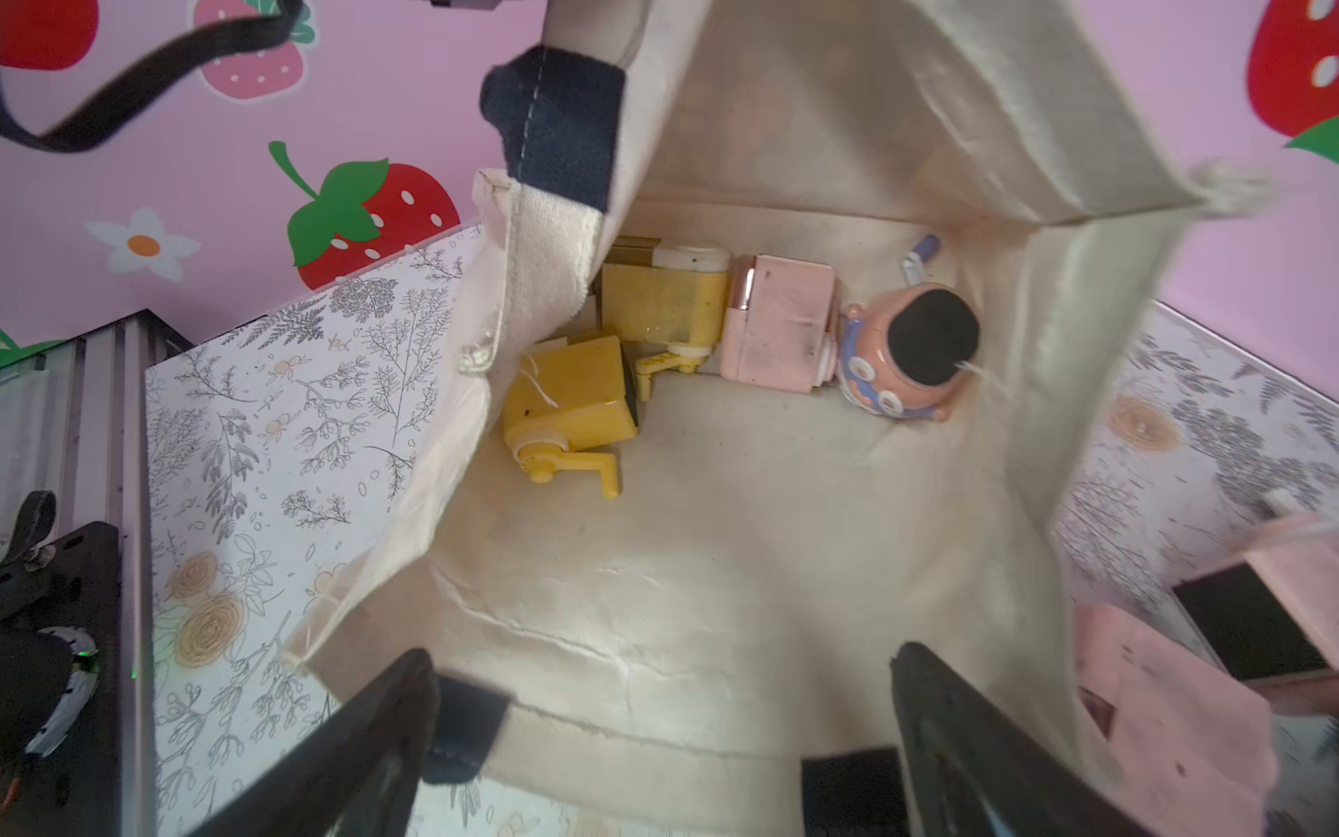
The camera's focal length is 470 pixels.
If I put my fingers on the right side of the round pink cartoon sharpener @ (904, 355), from the camera's view, are they between the round pink cartoon sharpener @ (904, 355) and the yellow crank sharpener @ (571, 405)? no
Rotate the picture 270 degrees clockwise. Does the round pink cartoon sharpener @ (904, 355) end up below or above the yellow crank sharpener @ (571, 405)? above
